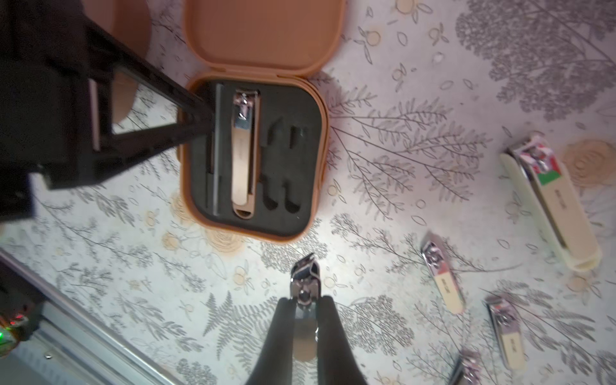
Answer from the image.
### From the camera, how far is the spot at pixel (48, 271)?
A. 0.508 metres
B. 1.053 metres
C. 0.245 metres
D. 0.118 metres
C

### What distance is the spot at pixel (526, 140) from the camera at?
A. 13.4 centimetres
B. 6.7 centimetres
A

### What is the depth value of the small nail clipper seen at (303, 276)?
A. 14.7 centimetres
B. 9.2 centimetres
B

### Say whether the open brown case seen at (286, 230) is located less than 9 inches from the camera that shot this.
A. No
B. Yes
B

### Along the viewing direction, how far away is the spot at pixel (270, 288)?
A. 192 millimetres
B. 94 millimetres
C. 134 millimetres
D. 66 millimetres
A

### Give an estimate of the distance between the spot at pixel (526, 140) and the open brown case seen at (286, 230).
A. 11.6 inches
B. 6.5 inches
B

